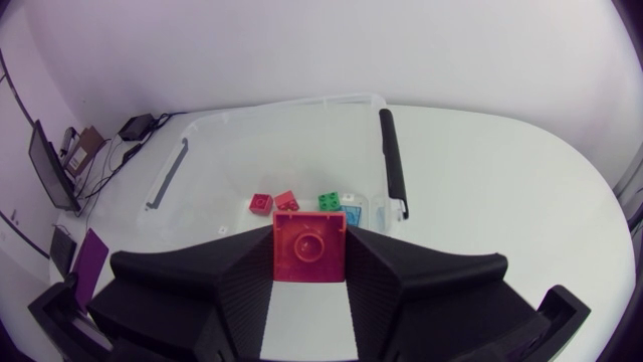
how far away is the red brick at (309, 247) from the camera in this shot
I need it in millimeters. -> around 94 mm
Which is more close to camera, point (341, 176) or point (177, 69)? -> point (341, 176)
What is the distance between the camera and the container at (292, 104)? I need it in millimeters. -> around 267 mm
